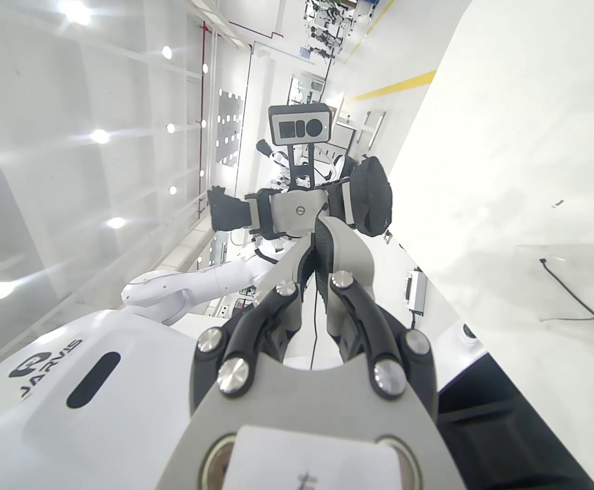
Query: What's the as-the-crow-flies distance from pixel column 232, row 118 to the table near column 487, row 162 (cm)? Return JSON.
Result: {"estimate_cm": 793}
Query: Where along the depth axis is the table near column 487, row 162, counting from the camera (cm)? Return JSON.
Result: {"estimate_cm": 37}
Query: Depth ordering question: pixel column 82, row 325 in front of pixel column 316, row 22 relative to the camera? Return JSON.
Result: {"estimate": true}
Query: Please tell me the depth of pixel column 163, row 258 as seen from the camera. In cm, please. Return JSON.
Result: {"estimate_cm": 591}
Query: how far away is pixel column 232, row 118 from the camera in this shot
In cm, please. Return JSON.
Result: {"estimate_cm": 680}
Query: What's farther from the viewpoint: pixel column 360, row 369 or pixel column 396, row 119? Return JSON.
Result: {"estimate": "pixel column 396, row 119"}
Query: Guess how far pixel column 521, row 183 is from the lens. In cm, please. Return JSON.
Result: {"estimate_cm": 31}
